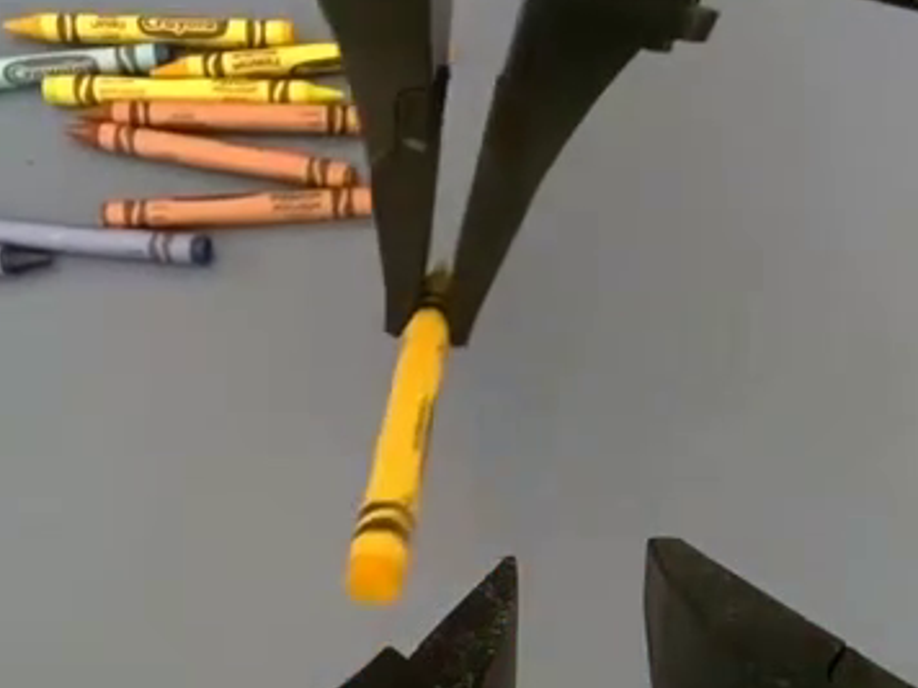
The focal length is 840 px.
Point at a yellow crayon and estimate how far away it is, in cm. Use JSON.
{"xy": [47, 27], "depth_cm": 26.2}
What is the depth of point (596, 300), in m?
0.241
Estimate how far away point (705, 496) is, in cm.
22.4
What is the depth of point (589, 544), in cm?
21.9
